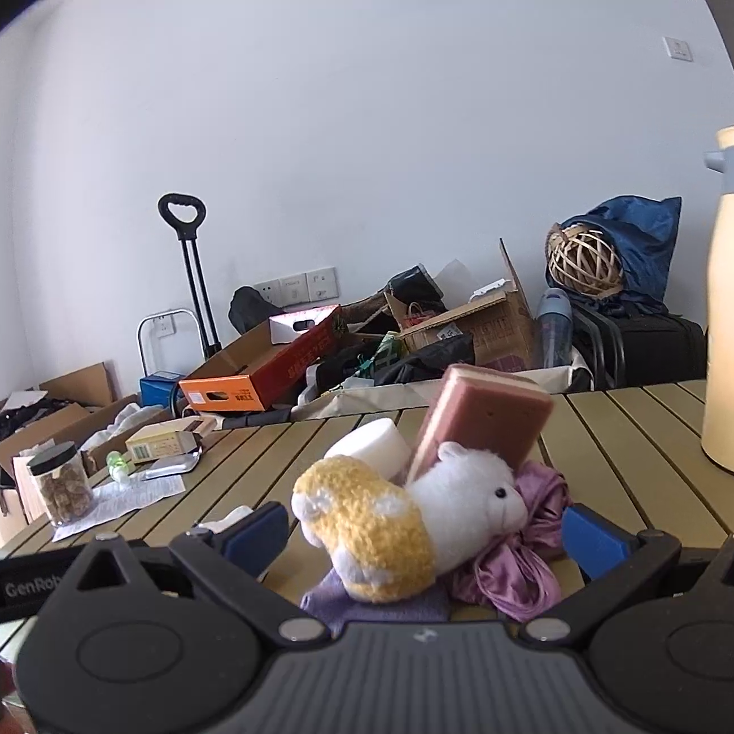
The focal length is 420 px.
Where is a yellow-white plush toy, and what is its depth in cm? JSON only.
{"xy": [389, 538], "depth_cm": 20.5}
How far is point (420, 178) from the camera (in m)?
1.03
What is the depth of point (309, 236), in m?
1.10
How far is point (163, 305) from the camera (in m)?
1.19
